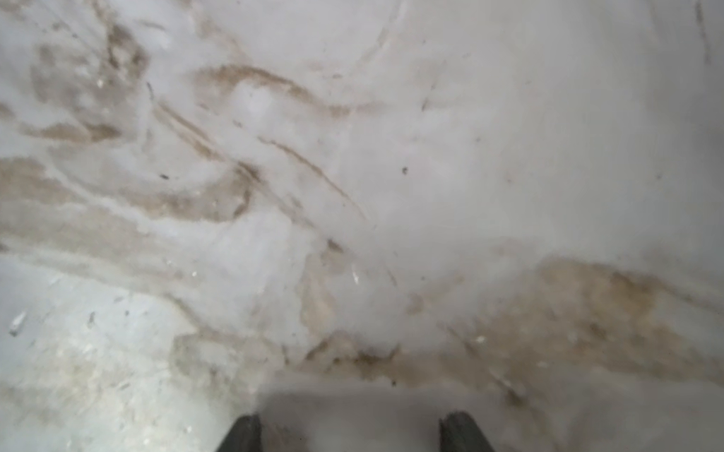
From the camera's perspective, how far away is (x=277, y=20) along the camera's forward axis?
9.7cm

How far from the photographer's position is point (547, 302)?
0.102 meters

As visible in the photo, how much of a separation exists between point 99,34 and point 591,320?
117mm

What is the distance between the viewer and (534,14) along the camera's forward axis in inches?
3.82

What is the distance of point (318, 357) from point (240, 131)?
0.154 feet

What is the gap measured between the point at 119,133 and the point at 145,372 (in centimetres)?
4.7

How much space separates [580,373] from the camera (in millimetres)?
103

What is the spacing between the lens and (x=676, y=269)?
0.101 metres

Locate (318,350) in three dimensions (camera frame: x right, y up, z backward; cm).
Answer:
(-0.9, -2.4, -10.2)

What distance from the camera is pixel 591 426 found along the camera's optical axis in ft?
0.340

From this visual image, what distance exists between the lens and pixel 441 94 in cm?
9.8

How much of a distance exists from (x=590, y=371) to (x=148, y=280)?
0.306 feet

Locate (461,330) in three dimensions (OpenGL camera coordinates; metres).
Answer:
(0.020, -0.020, -0.102)

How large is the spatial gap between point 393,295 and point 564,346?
0.036 meters

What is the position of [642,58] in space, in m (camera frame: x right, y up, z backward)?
(0.059, 0.033, -0.098)

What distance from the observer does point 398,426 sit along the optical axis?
0.103 metres

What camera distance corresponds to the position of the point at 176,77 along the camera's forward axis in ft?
0.319
